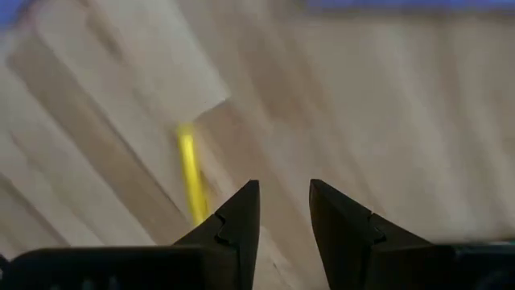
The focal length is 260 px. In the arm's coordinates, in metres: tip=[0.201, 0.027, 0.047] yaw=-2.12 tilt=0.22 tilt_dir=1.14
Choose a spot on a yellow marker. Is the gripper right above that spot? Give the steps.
Yellow marker: at (191, 181)
Going straight down, the gripper lands at: (302, 132)
Gap right in the picture ≈ -0.078 m
Gap up in the picture ≈ -0.038 m
Picture right, in the arm's axes = (cos(yaw), sin(yaw)) = (cos(-2.12), sin(-2.12)) = (-0.522, -0.853)
Picture up, in the arm's axes = (-sin(yaw), cos(yaw)) = (0.853, -0.522)
Move = gap right × picture right + gap up × picture up = -0.078 × (-0.522, -0.853) + (-0.038) × (0.853, -0.522) = (0.008, 0.086) m
New position = tip + move = (0.201, 0.027) + (0.008, 0.086) = (0.209, 0.113) m
Distance to move = √(0.008² + 0.086²) = 0.086 m
Lined up (within 0.02 m)? 0.086 ≥ 0.02, so no
